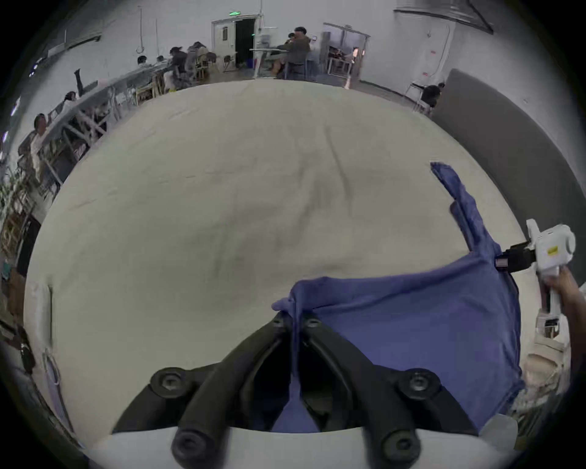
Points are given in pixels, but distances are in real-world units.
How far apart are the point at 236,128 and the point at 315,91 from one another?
1.720ft

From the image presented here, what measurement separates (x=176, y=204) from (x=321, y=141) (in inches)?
10.90

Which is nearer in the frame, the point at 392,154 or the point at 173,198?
the point at 173,198

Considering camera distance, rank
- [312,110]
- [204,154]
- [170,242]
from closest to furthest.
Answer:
[170,242] < [204,154] < [312,110]

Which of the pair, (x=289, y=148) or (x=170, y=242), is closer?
(x=170, y=242)

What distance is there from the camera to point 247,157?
25.8 centimetres

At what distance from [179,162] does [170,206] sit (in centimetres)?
10.3

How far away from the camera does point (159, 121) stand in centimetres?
35.1

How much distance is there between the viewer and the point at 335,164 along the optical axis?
0.886 ft

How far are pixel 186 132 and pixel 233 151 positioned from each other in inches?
6.79

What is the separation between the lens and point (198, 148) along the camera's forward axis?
0.872ft

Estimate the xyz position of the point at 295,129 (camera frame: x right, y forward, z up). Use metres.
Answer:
(0.005, 0.326, 0.225)

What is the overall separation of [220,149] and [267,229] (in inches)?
7.49

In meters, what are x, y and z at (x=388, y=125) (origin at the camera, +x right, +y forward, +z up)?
(0.313, 0.443, 0.360)

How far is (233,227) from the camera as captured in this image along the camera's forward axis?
192 millimetres

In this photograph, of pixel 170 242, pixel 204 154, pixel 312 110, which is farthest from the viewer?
pixel 312 110

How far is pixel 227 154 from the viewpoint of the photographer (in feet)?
0.85

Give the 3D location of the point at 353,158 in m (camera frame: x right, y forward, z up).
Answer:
(0.111, 0.289, 0.142)

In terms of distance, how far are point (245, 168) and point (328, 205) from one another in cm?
13.4

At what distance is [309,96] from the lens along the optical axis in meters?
0.51

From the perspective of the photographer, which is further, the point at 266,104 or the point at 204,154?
the point at 266,104

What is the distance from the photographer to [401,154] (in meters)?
0.34

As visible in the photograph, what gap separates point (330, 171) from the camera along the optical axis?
25.8 centimetres
